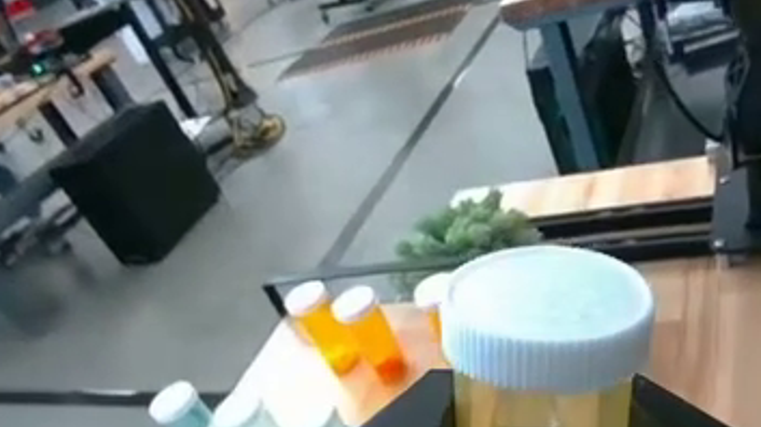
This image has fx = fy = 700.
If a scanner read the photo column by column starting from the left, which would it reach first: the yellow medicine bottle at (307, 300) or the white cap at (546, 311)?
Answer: the yellow medicine bottle
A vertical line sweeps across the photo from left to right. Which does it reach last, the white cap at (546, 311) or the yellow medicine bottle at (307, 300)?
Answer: the white cap
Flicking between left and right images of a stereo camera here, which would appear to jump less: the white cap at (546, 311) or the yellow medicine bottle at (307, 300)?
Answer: the yellow medicine bottle
